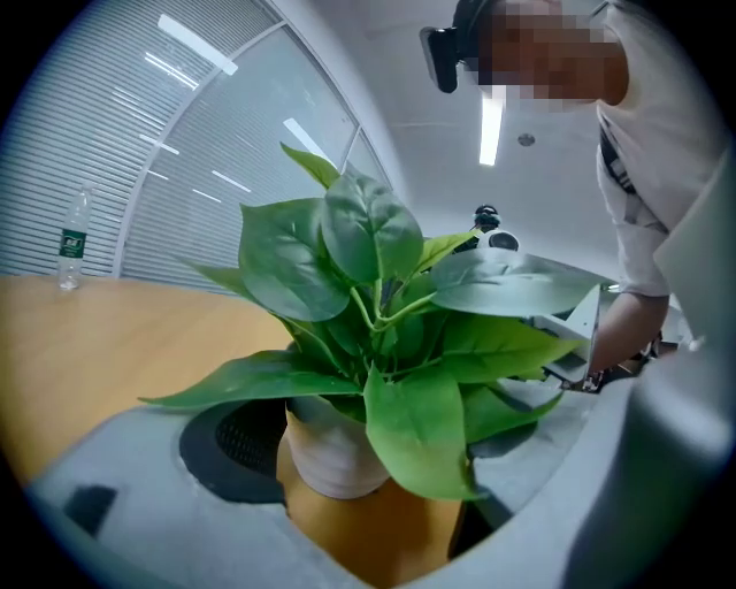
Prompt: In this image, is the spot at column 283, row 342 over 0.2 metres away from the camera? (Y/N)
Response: Y.

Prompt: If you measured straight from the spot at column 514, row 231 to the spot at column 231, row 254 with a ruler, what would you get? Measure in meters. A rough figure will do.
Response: ~4.0 metres.

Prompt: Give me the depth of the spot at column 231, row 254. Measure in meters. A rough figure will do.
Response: ~0.7 metres.

